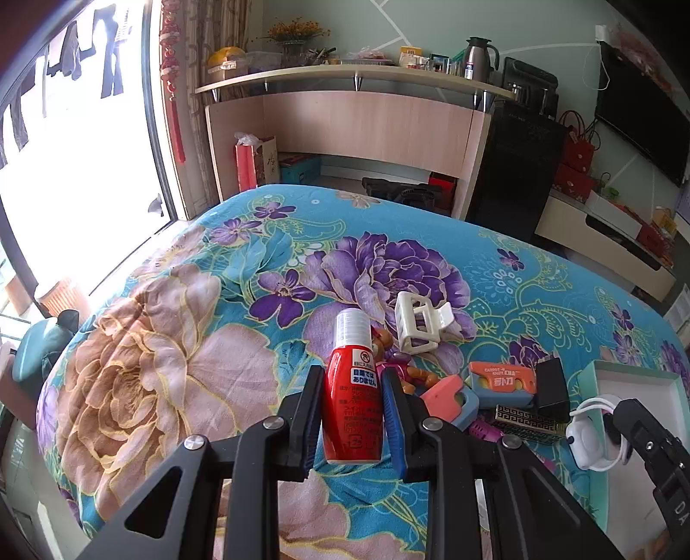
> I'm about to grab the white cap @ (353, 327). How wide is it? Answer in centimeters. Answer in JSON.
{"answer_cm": 1.8}
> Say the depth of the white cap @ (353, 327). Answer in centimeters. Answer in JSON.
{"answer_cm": 13.4}
